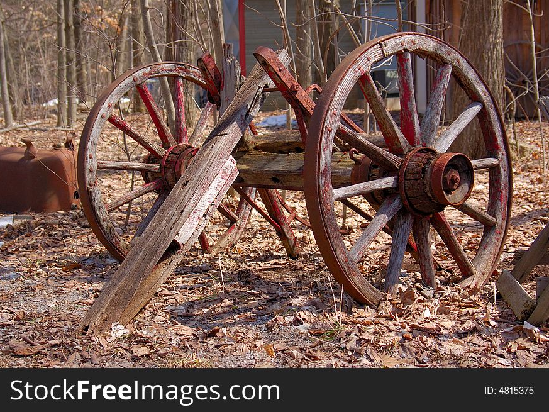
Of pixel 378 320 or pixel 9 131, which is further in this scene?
pixel 9 131

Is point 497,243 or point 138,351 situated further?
point 497,243

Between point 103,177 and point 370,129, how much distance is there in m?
5.81

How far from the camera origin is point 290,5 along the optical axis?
673 inches

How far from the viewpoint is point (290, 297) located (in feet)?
13.4

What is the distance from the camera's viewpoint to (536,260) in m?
4.03

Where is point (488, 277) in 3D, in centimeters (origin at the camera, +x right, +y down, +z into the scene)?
(150, 50, 428)

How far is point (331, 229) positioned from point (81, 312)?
5.79ft

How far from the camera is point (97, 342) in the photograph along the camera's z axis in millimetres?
3194

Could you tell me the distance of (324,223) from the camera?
3.25 m

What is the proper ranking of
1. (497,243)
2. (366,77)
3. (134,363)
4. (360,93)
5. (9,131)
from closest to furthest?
(134,363)
(366,77)
(497,243)
(9,131)
(360,93)

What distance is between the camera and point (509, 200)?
174 inches

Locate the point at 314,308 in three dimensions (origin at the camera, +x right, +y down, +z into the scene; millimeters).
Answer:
(249, 635, 3789)

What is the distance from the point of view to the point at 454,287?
13.4 feet

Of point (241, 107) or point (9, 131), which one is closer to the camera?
point (241, 107)

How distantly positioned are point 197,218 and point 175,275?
140 cm

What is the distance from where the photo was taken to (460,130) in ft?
13.9

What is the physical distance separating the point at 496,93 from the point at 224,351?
237 inches

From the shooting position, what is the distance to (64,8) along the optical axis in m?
13.5

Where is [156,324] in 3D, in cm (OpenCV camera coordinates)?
(-71, 71, 365)

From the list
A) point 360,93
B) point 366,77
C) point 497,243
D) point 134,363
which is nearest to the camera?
point 134,363

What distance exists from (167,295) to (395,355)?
70.0 inches
